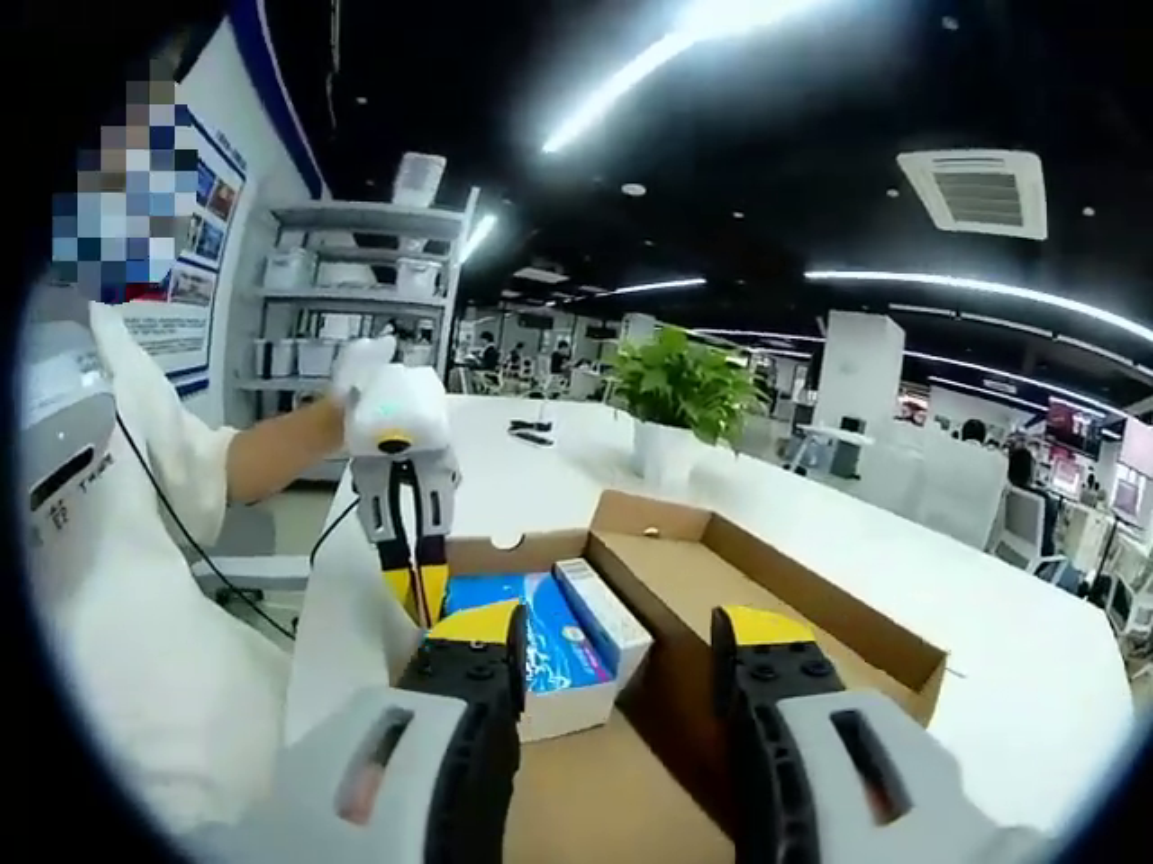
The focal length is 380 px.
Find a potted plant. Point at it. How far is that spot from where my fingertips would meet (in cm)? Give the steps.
Where the fingertips would meet: pixel (639, 594), depth ~ 12.8 cm
Potted plant: pixel (681, 387), depth ~ 73.8 cm
Ahead = object depth - fingertip depth = 73.8 - 12.8 = 61.0 cm
Right of the fingertips ~ 13.5 cm
Down from the fingertips ~ -15.8 cm
Distance = sqrt(ahead**2 + right**2 + down**2) = sqrt(61.0**2 + 13.5**2 + (-15.8)**2) = 64.4 cm
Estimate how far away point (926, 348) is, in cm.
377.7
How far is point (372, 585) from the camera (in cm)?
30.6
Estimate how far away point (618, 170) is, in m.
2.51
